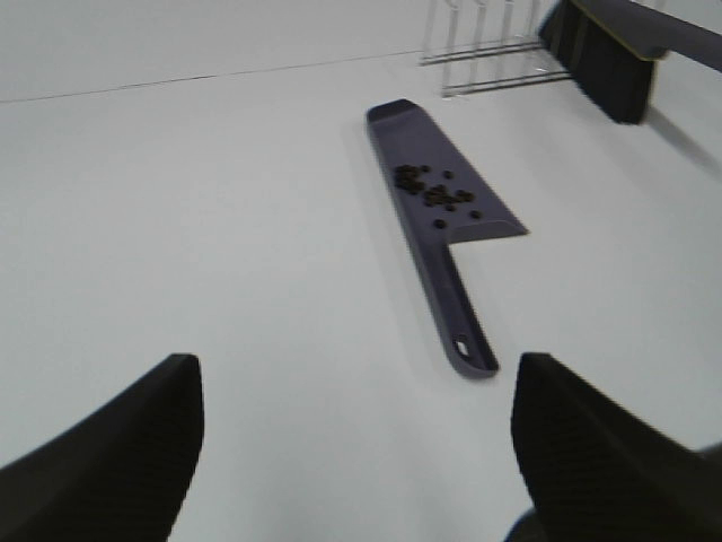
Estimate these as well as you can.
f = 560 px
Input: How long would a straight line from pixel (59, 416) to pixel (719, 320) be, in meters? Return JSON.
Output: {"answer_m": 0.494}
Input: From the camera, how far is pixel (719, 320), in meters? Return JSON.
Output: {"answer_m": 0.445}
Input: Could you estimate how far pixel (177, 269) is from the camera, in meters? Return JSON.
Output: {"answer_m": 0.463}
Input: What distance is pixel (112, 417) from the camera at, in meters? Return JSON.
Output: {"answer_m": 0.089}
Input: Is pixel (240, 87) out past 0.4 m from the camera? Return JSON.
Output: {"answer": true}
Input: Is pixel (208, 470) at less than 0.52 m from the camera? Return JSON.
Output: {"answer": true}
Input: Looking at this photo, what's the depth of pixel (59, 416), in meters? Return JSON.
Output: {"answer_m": 0.376}
